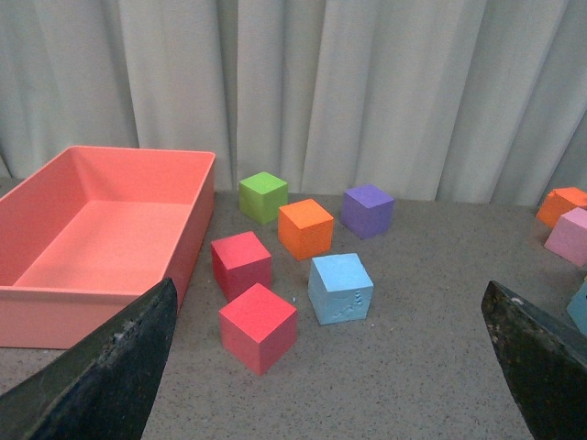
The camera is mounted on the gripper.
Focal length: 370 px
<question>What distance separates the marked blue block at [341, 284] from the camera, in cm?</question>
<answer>approx. 42.8 cm</answer>
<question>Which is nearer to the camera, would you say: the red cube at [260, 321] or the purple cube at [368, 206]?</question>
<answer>the red cube</answer>
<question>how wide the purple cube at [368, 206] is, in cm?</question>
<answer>approx. 8.0 cm</answer>
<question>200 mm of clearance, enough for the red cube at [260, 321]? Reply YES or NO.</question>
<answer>YES</answer>
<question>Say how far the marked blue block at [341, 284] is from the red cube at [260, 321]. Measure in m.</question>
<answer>approx. 0.109 m</answer>
